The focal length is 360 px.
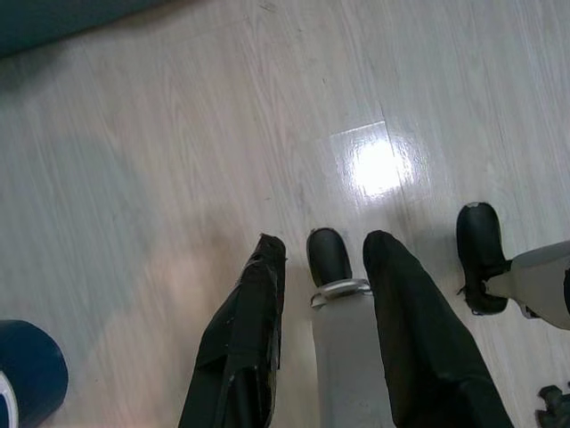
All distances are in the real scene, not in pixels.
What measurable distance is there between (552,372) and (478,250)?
26.7 cm

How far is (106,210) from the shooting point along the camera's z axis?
2.195 feet

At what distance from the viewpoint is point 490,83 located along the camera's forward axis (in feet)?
1.994

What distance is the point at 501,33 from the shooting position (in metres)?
0.602

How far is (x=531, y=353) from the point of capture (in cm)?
63.5

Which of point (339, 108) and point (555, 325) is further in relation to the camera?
point (339, 108)

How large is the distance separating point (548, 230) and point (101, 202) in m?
0.801

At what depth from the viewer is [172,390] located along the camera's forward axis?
67.5cm

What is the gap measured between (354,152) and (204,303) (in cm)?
38.9

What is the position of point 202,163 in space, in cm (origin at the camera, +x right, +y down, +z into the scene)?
(-15.0, -9.3, 65.9)

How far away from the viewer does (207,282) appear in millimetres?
671

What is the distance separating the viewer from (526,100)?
1.991 ft

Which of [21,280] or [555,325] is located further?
[21,280]

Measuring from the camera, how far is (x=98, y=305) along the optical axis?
2.229ft

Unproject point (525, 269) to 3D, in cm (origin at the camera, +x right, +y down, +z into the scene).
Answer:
(29.3, 6.7, 43.4)

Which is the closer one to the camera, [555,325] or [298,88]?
[555,325]

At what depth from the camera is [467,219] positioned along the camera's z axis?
2.036 feet

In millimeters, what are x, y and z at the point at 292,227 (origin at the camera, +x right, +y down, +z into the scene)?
(14, 24, 653)

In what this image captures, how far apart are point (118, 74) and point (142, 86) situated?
0.168 ft

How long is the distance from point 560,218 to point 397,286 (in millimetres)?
705

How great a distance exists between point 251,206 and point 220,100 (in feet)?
0.653
